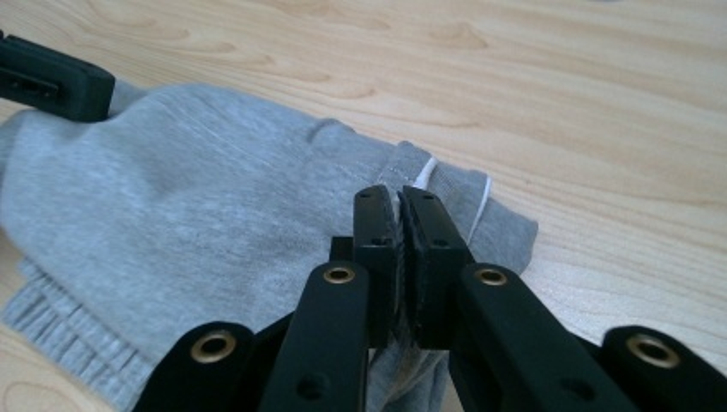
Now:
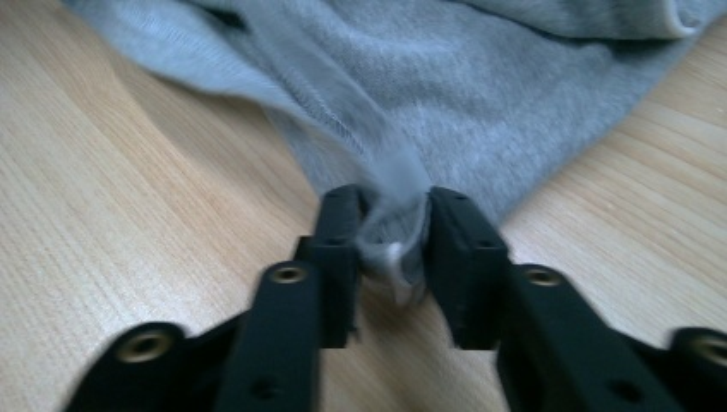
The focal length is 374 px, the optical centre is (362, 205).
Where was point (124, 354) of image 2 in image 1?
on the gripper
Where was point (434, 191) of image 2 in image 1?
on the gripper
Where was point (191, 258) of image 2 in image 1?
out of view
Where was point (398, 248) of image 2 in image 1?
moved
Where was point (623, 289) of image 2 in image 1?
out of view
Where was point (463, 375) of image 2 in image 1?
out of view
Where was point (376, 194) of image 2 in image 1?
moved
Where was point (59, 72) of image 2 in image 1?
out of view
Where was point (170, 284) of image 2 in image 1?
out of view
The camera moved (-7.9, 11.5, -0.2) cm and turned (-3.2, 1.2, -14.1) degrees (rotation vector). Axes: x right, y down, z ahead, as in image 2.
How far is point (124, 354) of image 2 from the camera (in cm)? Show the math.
Same point in image 1: it moves with the camera, so can't triangulate
Estimated depth ≈ 5.5 cm
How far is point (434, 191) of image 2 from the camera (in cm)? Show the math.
Same point in image 1: it moves with the camera, so can't triangulate
Estimated depth ≈ 9.2 cm
